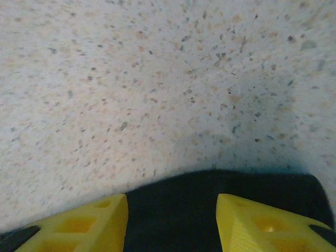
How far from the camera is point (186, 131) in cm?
11.2

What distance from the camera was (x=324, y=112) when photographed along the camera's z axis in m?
0.087

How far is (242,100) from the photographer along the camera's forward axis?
0.324 feet

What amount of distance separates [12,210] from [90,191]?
99 millimetres

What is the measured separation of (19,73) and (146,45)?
0.110m

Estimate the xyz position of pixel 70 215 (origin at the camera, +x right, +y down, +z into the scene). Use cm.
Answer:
(-3.4, 3.0, 7.1)

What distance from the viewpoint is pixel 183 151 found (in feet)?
0.373

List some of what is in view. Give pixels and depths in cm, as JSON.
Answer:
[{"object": "dark hem", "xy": [173, 210], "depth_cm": 11.4}]

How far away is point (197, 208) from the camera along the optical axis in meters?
0.109

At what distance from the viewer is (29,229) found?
0.206 feet

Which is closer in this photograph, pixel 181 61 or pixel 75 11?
pixel 181 61

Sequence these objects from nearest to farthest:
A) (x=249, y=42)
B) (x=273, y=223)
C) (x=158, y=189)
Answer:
1. (x=273, y=223)
2. (x=249, y=42)
3. (x=158, y=189)

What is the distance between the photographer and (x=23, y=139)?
0.539ft

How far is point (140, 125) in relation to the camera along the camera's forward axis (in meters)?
0.122

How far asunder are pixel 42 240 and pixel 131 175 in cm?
7.3

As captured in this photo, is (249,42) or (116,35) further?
(116,35)

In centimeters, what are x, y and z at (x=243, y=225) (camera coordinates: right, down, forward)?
(2.3, 3.0, 6.3)

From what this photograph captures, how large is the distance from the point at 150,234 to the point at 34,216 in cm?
11.7
